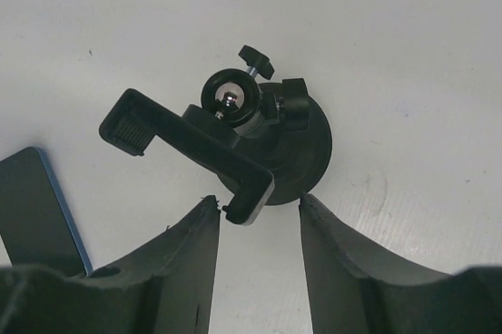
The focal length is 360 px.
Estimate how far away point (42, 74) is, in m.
0.36
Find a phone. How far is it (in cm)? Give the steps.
Location: (34, 219)
Endpoints: (0, 234), (66, 206)
Apparent size = sqrt((66 - 0)**2 + (234 - 206)**2) = 72 px
True size ~ 7.3 cm
Depth = focal length * true size / apparent size = 360 * 7.3 / 72 = 36.5 cm
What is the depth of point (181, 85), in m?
0.35
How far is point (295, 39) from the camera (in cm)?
33.7
